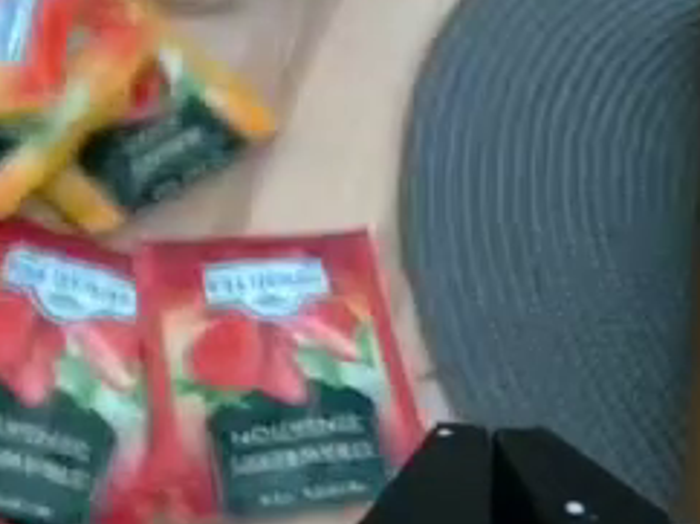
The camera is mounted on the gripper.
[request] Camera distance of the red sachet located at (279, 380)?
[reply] Approximately 23.0 centimeters.
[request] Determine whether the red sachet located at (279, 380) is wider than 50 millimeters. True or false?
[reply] True.
